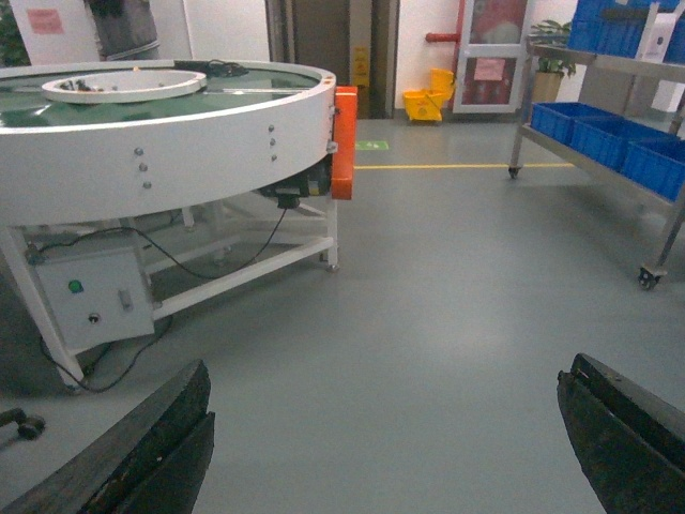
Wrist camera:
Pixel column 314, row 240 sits 201.7cm from the camera.
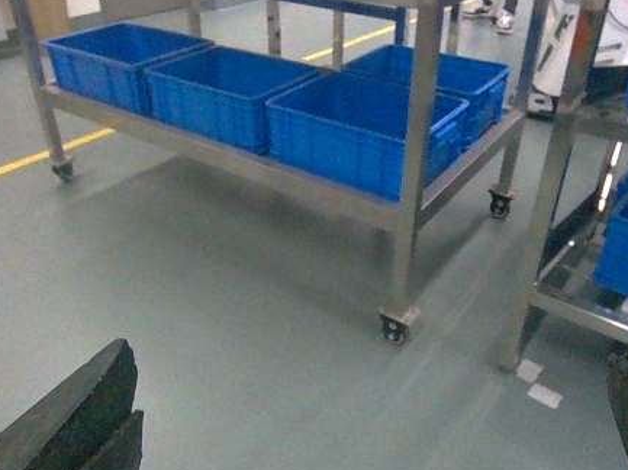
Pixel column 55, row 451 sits 7.8cm from the camera.
